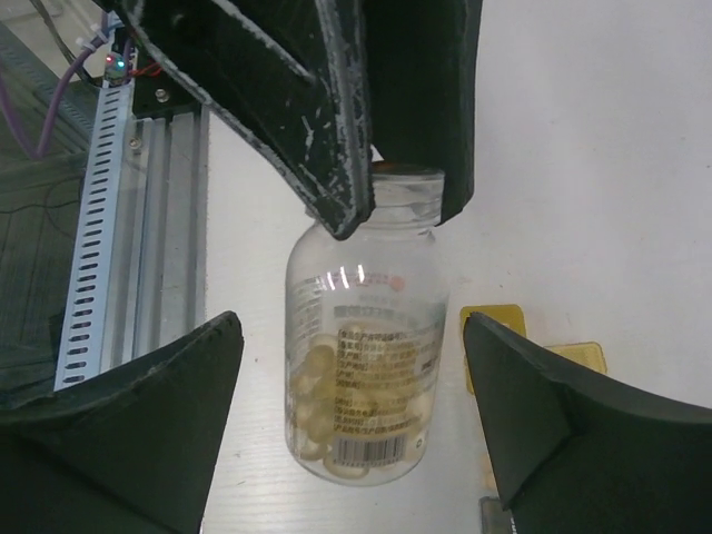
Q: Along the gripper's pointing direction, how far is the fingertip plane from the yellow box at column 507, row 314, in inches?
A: approximately 3.1 in
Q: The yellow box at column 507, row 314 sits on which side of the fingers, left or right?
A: right
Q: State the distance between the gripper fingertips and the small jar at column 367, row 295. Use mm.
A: approximately 37 mm
